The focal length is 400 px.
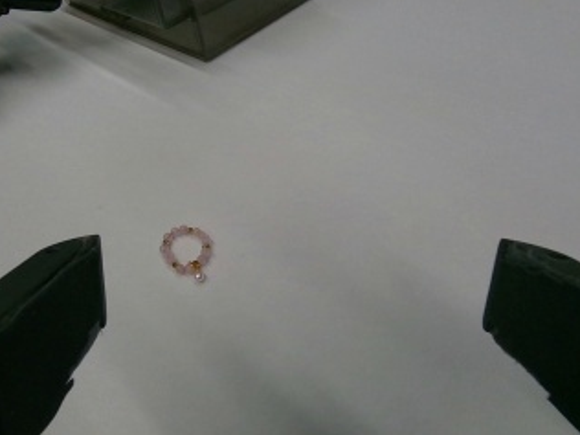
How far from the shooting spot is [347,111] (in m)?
0.253

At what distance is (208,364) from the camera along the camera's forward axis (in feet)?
0.518

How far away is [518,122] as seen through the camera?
23.3cm

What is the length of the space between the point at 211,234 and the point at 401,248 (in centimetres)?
9.1

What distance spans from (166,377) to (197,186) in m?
0.106

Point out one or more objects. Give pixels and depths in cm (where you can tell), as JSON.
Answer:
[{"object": "bench", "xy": [379, 136], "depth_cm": 23.6}, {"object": "bead ring", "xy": [186, 252]}]

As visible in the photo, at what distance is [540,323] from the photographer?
0.077 meters

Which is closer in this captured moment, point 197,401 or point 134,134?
point 197,401

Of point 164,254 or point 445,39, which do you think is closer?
point 164,254

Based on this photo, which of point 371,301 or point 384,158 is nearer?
point 371,301

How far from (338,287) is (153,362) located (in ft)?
0.276

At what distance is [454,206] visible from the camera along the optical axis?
7.84 inches

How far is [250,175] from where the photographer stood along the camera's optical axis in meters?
0.224

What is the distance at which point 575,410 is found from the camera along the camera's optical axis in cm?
7.2

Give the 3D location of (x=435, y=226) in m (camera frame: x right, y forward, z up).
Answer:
(0.067, 0.192, -0.004)

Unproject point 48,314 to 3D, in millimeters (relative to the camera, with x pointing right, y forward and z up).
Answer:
(-41, 64, -17)

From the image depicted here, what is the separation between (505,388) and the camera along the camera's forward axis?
0.481 feet

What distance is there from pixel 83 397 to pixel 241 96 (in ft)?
0.672
